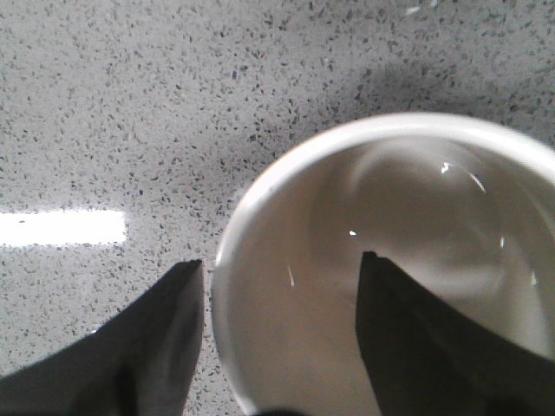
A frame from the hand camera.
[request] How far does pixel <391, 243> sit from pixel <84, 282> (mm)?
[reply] The real-world distance between pixel <84, 282> and pixel <391, 243> is approximately 156 millimetres.
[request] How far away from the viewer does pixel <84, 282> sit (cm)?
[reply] Pixel <84, 282> appears at a camera distance of 22.2 centimetres.
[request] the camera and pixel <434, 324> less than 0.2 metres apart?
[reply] yes
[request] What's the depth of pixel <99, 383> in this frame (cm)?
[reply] From the viewpoint of this photo, pixel <99, 383> is 6.4 centimetres away.
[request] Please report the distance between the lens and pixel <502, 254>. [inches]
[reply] The depth of pixel <502, 254> is 6.3 inches.
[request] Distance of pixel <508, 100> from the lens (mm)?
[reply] Pixel <508, 100> sits 159 millimetres from the camera.
